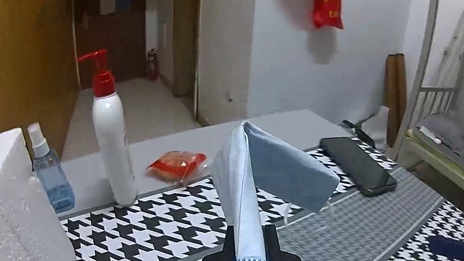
The red snack packet: how wide? (Unit: centimeters) Answer in JSON. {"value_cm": 5.2}
